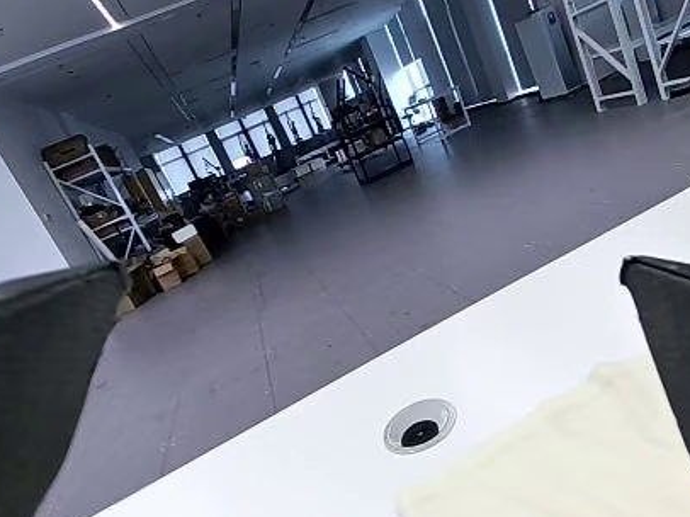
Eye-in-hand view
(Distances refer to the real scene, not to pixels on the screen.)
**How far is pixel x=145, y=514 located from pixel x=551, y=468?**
36.3 centimetres.

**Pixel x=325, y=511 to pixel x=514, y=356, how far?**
20.0 centimetres.

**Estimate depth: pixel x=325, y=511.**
37.7 centimetres.

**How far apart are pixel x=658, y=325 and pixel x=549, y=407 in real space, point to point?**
31.0 centimetres.

